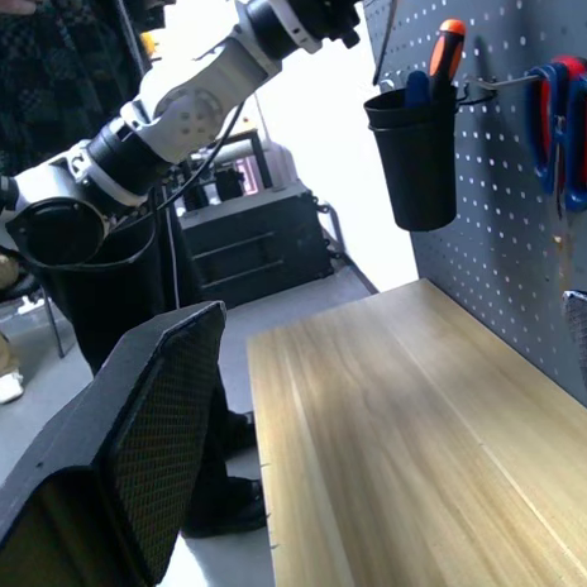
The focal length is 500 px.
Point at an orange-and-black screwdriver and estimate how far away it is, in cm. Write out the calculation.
Location: (447, 49)
Endpoints: (434, 94), (458, 20)
Span in the image = sqrt((458 - 434)^2 + (94 - 20)^2) = 78 px
Physical span: about 5.9 cm
Depth = focal length * physical span / span in the image = 500 * 5.9 / 78 = 37.8 cm
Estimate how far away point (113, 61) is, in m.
0.72
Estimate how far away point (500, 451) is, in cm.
40.8
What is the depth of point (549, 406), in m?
0.44
